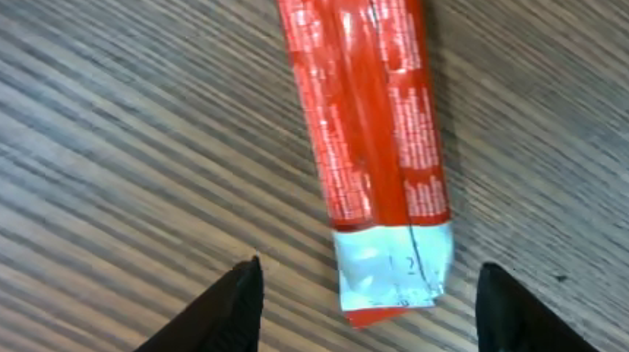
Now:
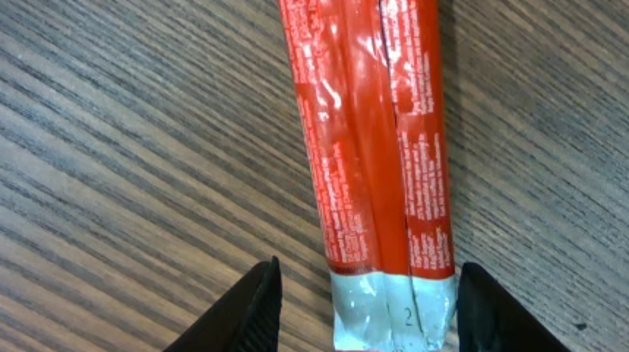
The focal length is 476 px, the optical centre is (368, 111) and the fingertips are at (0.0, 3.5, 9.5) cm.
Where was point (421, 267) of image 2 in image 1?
[419, 215]
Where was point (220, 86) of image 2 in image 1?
[212, 61]
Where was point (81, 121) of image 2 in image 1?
[83, 100]
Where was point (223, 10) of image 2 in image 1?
out of view
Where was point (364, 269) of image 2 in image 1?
[366, 224]
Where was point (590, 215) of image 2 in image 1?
[563, 171]
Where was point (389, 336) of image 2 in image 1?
[393, 288]
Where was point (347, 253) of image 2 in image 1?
[349, 210]
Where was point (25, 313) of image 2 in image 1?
[38, 287]
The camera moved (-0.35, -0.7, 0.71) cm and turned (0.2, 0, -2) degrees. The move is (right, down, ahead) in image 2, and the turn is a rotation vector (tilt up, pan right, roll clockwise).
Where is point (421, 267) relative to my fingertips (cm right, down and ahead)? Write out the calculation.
Same point in image 1: (419, 215)
Lens distortion: small
Corrected for the turn = (419, 215) rotated by (-0.2, 0, 2) degrees = (415, 218)
Parallax in y = 218 - 267 = -49 px
Pixels from centre = 218 - 111 = 107 px
Depth = (focal length * move down - pixels from centre * move ahead) / parallax = (476 * (-0.7) - 107 * 0.71) / (-49) = (-333.2 - 75.97) / (-49) = -409.17 / (-49) = 8.4 cm
Right of the camera = (x - centre x) * depth / focal length = (421 - 368) * 8.4 / 476 = 0.9 cm
Down from the camera = (y - centre y) * depth / focal length = (267 - 111) * 8.4 / 476 = 2.8 cm
From the fingertips = (right, down, depth) - fingertips = (0.9, 2.8, 8.4) - (0.0, 3.5, 9.5) = (0.9, -0.7, -1.1) cm
Is that point where the fingertips would close? maybe
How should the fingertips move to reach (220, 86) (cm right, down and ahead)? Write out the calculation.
Same point in image 1: (212, 61)
Lens distortion: small
Corrected for the turn = (212, 61) rotated by (-0.2, 0, 2) degrees = (214, 57)
Parallax in y = 57 - 86 = -29 px
Pixels from centre = 57 - 111 = -54 px
Depth = (focal length * move down - pixels from centre * move ahead) / parallax = (476 * (-0.7) - (-54) * 0.71) / (-29) = (-333.2 - (-38.34)) / (-29) = -294.86 / (-29) = 10.2 cm
Right of the camera = (x - centre x) * depth / focal length = (220 - 368) * 10.2 / 476 = -3.2 cm
Down from the camera = (y - centre y) * depth / focal length = (86 - 111) * 10.2 / 476 = -0.5 cm
From the fingertips = (right, down, depth) - fingertips = (-3.2, -0.5, 10.2) - (0.0, 3.5, 9.5) = (-3.2, -4.0, 0.7) cm
Is that point where the fingertips would close? no
